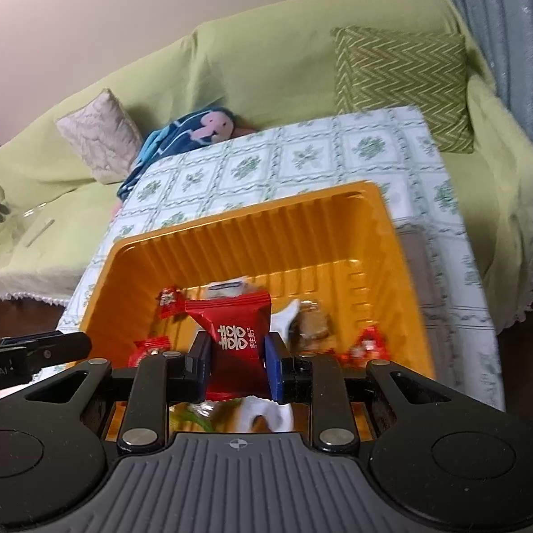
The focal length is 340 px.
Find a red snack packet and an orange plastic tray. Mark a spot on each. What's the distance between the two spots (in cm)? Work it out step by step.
Red snack packet: at (237, 322), depth ~ 13.6 cm
Orange plastic tray: at (329, 247), depth ~ 29.8 cm
Difference across the image ~ 9.1 cm
Depth difference = 29.8 - 13.6 = 16.2 cm
Straight-line distance = sqrt(difference across the image**2 + depth difference**2) = sqrt(9.1**2 + 16.2**2) = 18.6 cm
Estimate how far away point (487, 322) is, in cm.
22.1
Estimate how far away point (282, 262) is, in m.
0.32
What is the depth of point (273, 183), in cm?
42.0
